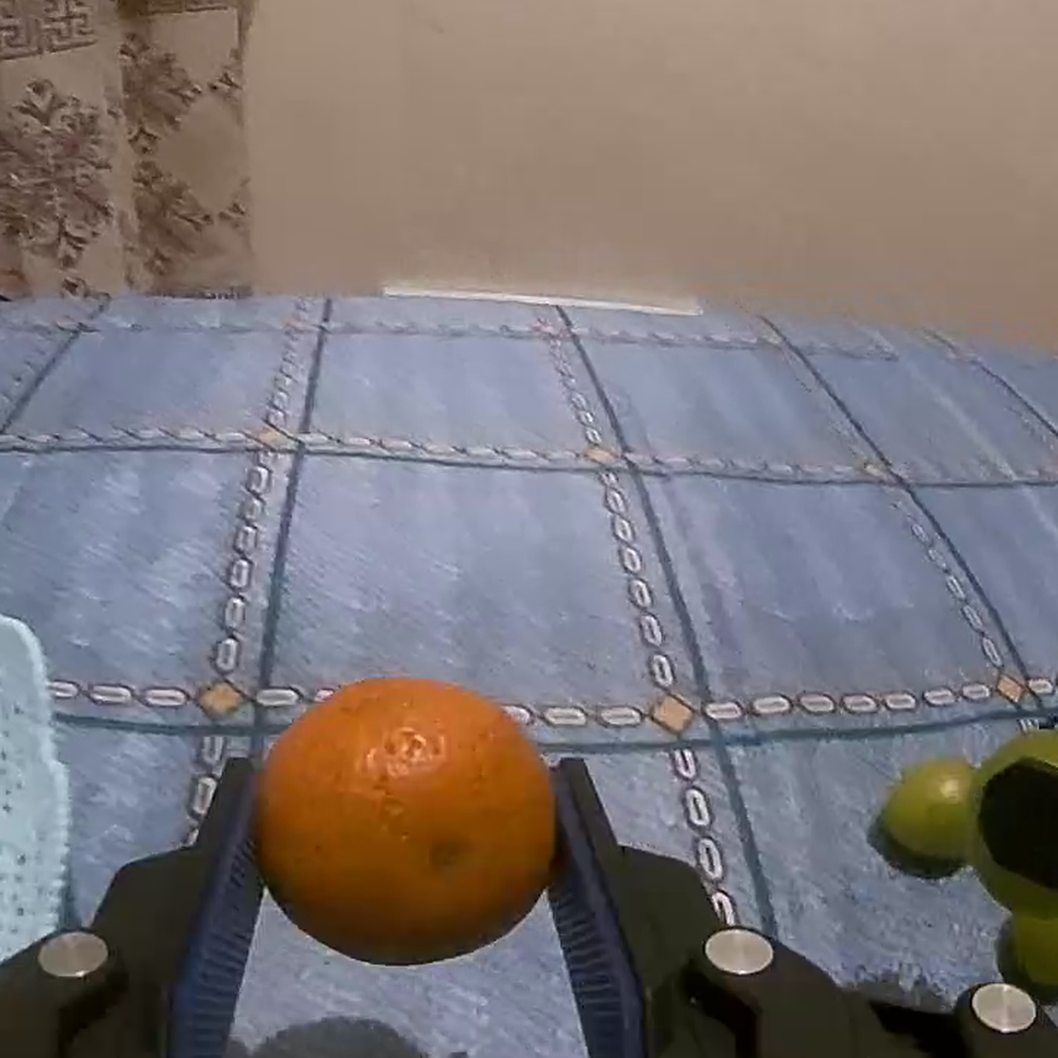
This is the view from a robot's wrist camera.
Of the two ends of the x-interval covering the green tomato seen at (931,806) and the orange seen at (404,819), which, right or left, is set by the orange seen at (404,819)? -> Left.
In a horizontally flipped copy of this image, which side of the orange seen at (404,819) would the green tomato seen at (931,806) be on, left or right? -> Left.
If the green tomato seen at (931,806) and the orange seen at (404,819) swapped places, would the green tomato seen at (931,806) end up farther from the camera than it is now? -> No.
